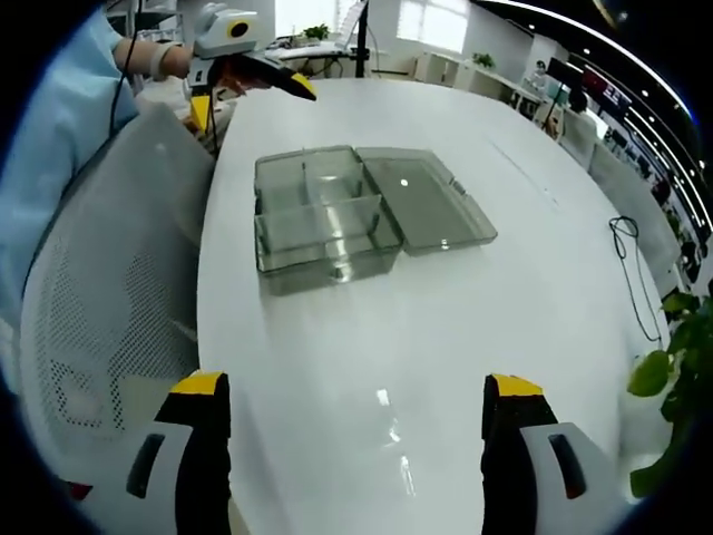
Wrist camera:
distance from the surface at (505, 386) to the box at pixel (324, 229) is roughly 19.9 cm
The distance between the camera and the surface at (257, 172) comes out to 22.7 cm.
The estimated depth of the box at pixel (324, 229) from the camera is 22.7 cm.
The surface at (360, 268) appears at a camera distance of 19.2 cm.
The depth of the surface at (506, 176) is 34.8 cm.
